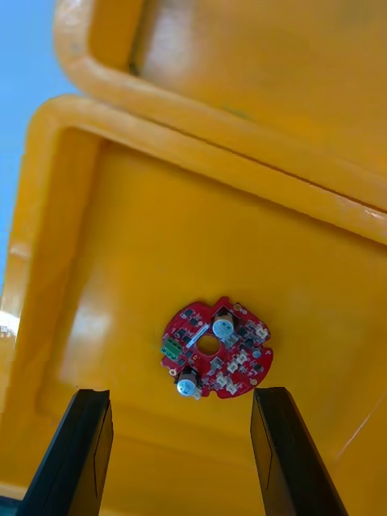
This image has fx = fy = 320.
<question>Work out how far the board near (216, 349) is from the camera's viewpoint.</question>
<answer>Roughly 26.9 centimetres.</answer>
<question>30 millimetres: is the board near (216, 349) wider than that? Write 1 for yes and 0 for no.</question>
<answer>1</answer>
